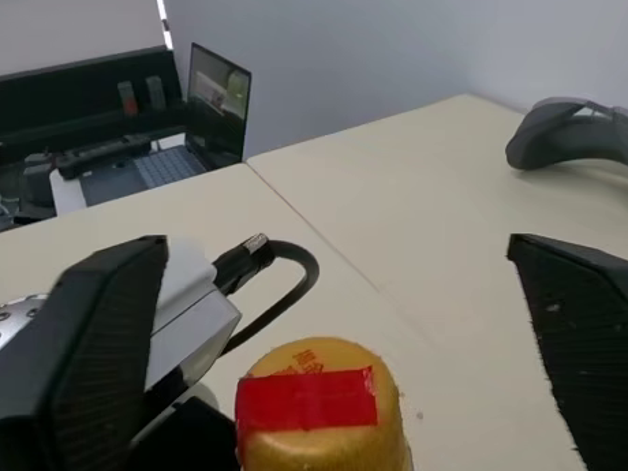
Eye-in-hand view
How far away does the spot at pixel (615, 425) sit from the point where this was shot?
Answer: 7.6 cm
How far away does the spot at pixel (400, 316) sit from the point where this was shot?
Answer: 44.6 cm
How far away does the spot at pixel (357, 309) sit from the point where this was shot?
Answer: 45.5 cm
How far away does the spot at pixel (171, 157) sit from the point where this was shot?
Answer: 102.2 cm
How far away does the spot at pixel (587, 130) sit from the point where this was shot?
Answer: 55.6 cm
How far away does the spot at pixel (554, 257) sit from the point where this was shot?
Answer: 9.0 cm
